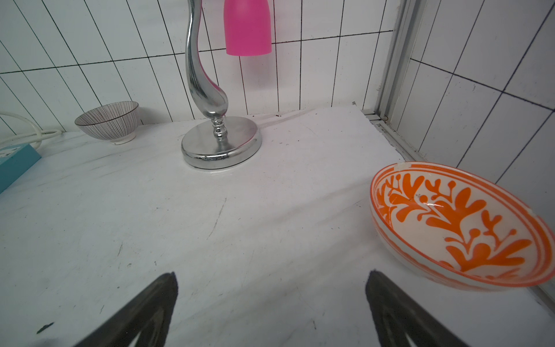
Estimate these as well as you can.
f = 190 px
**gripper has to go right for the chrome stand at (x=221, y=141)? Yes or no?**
no

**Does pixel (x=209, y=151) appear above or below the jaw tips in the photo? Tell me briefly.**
Pixel (x=209, y=151) appears above the jaw tips in the photo.

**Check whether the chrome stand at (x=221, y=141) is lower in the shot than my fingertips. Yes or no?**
No.

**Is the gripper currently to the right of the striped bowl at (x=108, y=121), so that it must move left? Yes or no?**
yes

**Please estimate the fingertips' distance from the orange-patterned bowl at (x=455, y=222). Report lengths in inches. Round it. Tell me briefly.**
About 8 inches.

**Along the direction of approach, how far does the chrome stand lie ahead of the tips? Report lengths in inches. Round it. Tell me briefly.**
Approx. 11 inches.

